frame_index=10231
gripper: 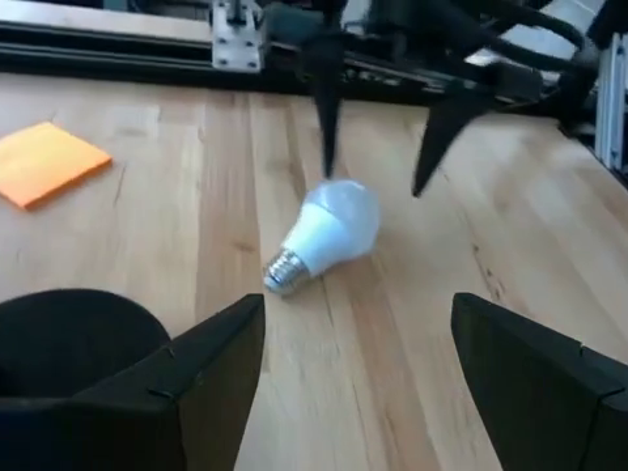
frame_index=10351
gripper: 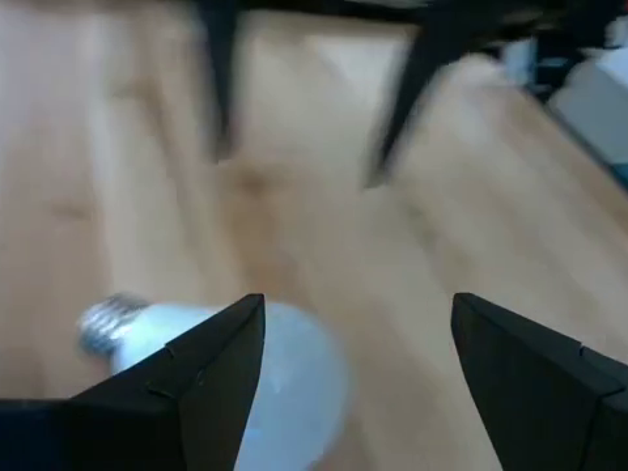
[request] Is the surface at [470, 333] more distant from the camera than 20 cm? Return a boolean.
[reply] false
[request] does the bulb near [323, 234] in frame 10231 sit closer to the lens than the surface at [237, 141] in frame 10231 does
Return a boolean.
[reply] true
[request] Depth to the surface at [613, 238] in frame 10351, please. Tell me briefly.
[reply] Its depth is about 30.8 cm.
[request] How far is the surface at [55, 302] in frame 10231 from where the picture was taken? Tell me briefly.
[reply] It's 21.8 cm away.
